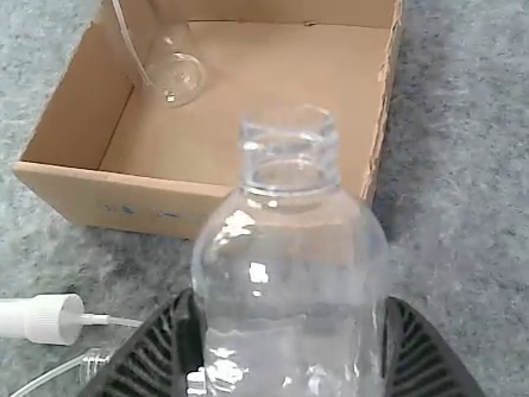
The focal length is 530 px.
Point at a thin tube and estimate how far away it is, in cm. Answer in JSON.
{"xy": [74, 361], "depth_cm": 24.7}
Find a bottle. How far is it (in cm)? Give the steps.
Position in the image: (291, 253)
Edge pixels: (200, 307), (382, 307)
Size in pixels = 382 − 200 = 182 px
Physical size ≈ 4.3 cm
Distance from the camera = focal length × physical size / size in pixels = 530 × 4.3 / 182 = 12.5 cm
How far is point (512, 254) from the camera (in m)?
0.23
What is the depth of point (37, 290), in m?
0.27
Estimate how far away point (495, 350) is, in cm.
21.8
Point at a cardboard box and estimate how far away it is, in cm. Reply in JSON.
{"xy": [296, 19], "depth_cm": 31.7}
